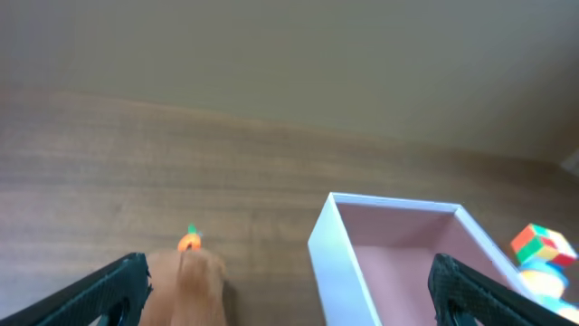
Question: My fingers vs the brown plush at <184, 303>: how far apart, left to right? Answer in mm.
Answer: 74 to the left

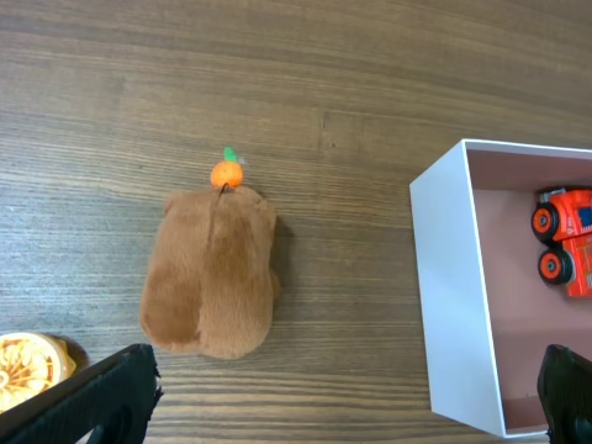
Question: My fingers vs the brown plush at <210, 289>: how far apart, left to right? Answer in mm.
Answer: 74 to the left

